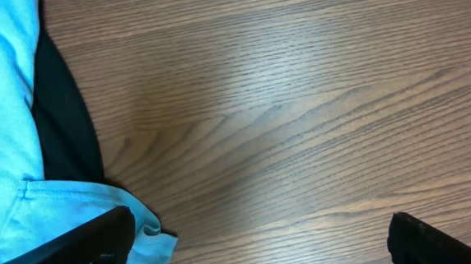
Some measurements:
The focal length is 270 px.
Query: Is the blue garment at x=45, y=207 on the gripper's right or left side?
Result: Left
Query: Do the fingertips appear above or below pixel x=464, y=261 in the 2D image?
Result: Above
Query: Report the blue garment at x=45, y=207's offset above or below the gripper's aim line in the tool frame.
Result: 3.3 in down
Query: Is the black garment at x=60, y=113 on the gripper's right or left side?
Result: Left
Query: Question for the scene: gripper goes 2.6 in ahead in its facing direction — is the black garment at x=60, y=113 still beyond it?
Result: Yes
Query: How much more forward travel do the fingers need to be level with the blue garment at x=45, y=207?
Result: 3.8 in
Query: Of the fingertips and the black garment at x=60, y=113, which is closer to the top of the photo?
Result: The black garment at x=60, y=113
